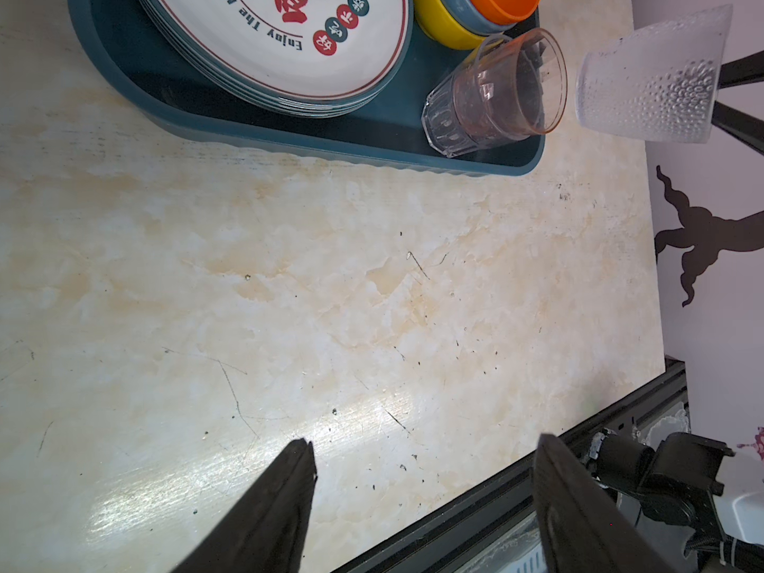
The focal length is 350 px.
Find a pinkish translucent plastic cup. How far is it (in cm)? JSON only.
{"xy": [497, 103], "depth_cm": 27.8}
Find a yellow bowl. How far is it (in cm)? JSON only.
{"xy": [437, 24], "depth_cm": 32.5}
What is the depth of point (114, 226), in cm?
22.4
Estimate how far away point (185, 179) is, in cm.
24.6
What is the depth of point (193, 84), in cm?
24.8
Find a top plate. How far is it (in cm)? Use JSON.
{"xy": [304, 24], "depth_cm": 26.8}
